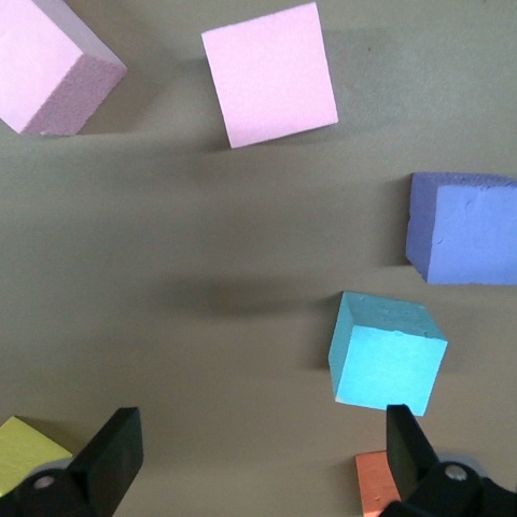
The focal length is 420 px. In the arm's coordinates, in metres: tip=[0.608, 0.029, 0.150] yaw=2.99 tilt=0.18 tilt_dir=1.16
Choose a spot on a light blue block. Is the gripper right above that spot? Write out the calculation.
Light blue block: pixel (389, 345)
Where the gripper would land: (284, 279)
Error right in the picture: about 0.068 m
Error up in the picture: about -0.024 m
Picture right, in the arm's axes = (cos(yaw), sin(yaw)) = (cos(2.99), sin(2.99)) = (-0.989, 0.151)
Picture up, in the arm's axes = (-sin(yaw), cos(yaw)) = (-0.151, -0.989)
Move = error right * picture right + error up * picture up = 0.068 * (-0.989, 0.151) + (-0.024) * (-0.151, -0.989) = (-0.064, 0.034) m
New position = tip + move = (0.608, 0.029) + (-0.064, 0.034) = (0.544, 0.063) m
Distance to move = sqrt((-0.064)^2 + 0.034^2) = 0.072 m
Lined up (within 0.02 m)? 0.072 >= 0.02, so no
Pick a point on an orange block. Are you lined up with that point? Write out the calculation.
Orange block: pixel (377, 485)
Where the gripper would land: (284, 279)
Error right in the picture: about 0.072 m
Error up in the picture: about -0.161 m
Picture right, in the arm's axes = (cos(yaw), sin(yaw)) = (cos(2.99), sin(2.99)) = (-0.989, 0.151)
Picture up, in the arm's axes = (-sin(yaw), cos(yaw)) = (-0.151, -0.989)
Move = error right * picture right + error up * picture up = 0.072 * (-0.989, 0.151) + (-0.161) * (-0.151, -0.989) = (-0.047, 0.170) m
New position = tip + move = (0.608, 0.029) + (-0.047, 0.170) = (0.561, 0.199) m
Distance to move = sqrt((-0.047)^2 + 0.170^2) = 0.176 m
Lined up (within 0.02 m)? 0.176 >= 0.02, so no
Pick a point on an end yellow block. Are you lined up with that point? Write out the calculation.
End yellow block: pixel (17, 449)
Where the gripper would land: (284, 279)
Error right in the picture: about -0.219 m
Error up in the picture: about -0.138 m
Picture right, in the arm's axes = (cos(yaw), sin(yaw)) = (cos(2.99), sin(2.99)) = (-0.989, 0.151)
Picture up, in the arm's axes = (-sin(yaw), cos(yaw)) = (-0.151, -0.989)
Move = error right * picture right + error up * picture up = -0.219 * (-0.989, 0.151) + (-0.138) * (-0.151, -0.989) = (0.237, 0.103) m
New position = tip + move = (0.608, 0.029) + (0.237, 0.103) = (0.845, 0.132) m
Distance to move = sqrt(0.237^2 + 0.103^2) = 0.258 m
Lined up (within 0.02 m)? 0.258 >= 0.02, so no
